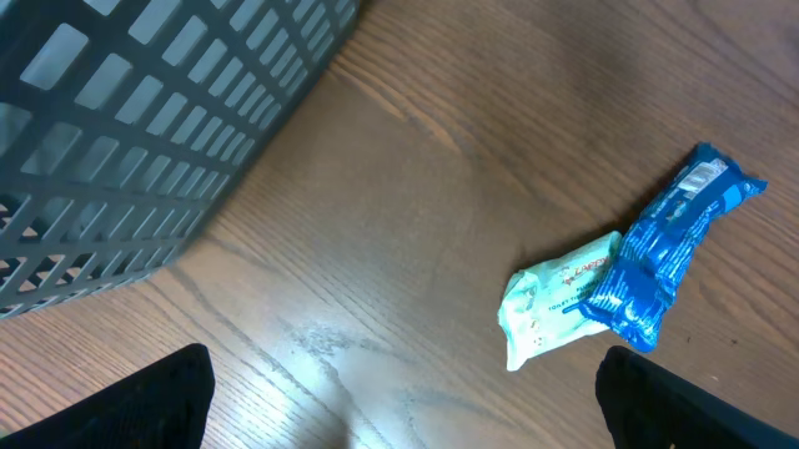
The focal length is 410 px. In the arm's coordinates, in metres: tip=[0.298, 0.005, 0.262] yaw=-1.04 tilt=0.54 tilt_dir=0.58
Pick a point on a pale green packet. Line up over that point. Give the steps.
Pale green packet: at (547, 287)
Going straight down, the gripper lands at: (409, 288)
Gap right in the image ≈ 0.114 m
Gap up in the image ≈ 0.004 m
Image right, in the arm's axes = (cos(yaw), sin(yaw)) = (cos(-1.04), sin(-1.04)) = (0.506, -0.862)
Image up, in the arm's axes = (-sin(yaw), cos(yaw)) = (0.862, 0.506)
Move = gap right × image right + gap up × image up = 0.114 × (0.506, -0.862) + 0.004 × (0.862, 0.506) = (0.061, -0.096) m
Goal = tip + move = (0.298, 0.005) + (0.061, -0.096) = (0.359, -0.091) m
Length of the move = √(0.061² + (-0.096)²) = 0.114 m
Lined up already (within 0.02 m)? 0.114 ≥ 0.02, so no
